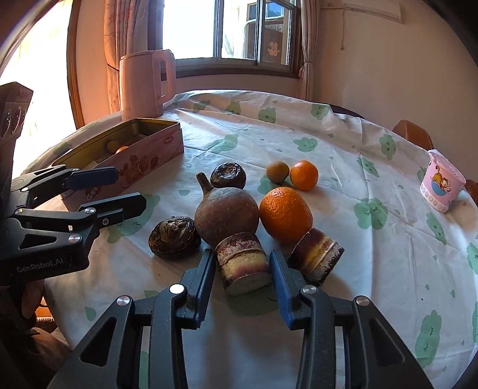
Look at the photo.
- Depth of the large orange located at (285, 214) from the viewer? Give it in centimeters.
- 12.8cm
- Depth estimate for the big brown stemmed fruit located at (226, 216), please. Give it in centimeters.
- 11.7cm
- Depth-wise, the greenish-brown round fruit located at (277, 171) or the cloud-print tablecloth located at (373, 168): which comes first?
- The greenish-brown round fruit
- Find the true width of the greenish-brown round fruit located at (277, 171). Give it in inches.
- 1.0in
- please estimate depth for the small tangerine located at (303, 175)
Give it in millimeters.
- 192mm
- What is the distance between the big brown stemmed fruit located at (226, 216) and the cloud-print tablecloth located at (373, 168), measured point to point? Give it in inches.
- 12.0in
